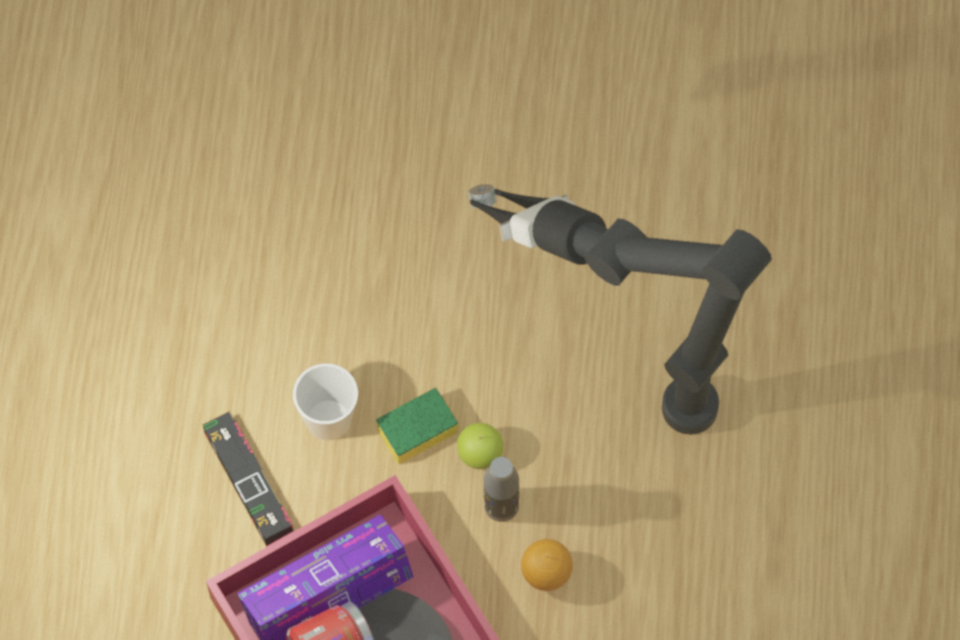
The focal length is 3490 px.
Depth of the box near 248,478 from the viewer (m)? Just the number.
4.86
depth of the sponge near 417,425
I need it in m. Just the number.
4.89
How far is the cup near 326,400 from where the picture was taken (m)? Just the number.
4.94
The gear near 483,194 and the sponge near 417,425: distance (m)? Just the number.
0.34
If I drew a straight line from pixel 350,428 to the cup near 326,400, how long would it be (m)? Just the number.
0.05
